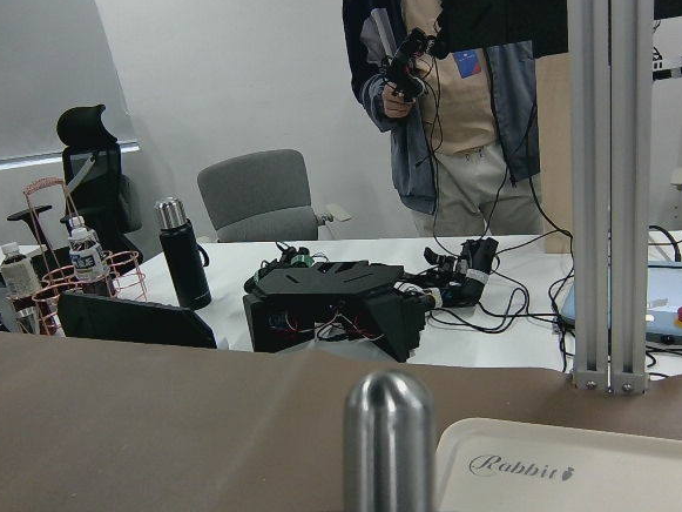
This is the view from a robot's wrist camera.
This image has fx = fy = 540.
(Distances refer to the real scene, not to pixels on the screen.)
Measure the spot at pixel 551,332 to the spot at pixel 579,143, straight line.
47.5 cm or so.
If I'm looking through this camera, how far away is the spot at pixel 254,199?
Somewhere near 222.3 cm.
Who is nearer to the camera, the spot at pixel 551,332 or the spot at pixel 498,17?
Closer: the spot at pixel 551,332
What is the distance between the camera and the spot at pixel 522,38?
That's 100.9 cm.
Between the spot at pixel 254,199 and the spot at pixel 400,478, what's the distance?
roughly 217.3 cm
Find the depth of the spot at pixel 400,478.
Approximately 10.0 cm.
How far does the camera sit from the spot at pixel 146,40?
Somewhere near 279.4 cm.
